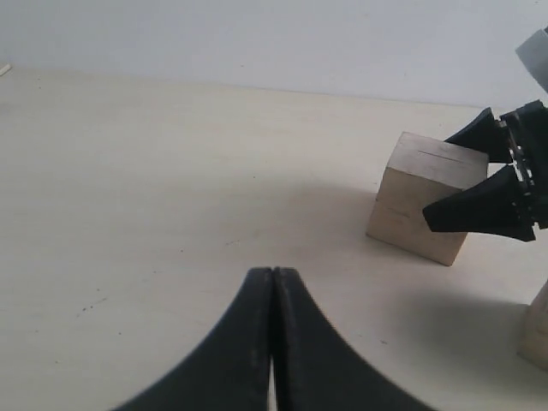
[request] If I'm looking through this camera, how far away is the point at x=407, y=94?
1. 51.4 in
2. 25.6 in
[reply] 2
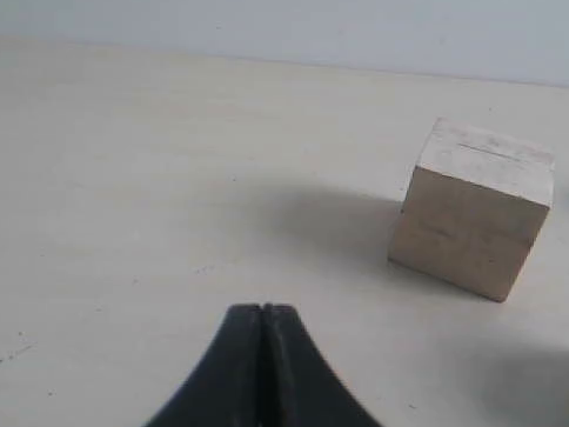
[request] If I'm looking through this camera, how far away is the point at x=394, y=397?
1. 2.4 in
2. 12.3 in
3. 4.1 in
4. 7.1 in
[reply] 2
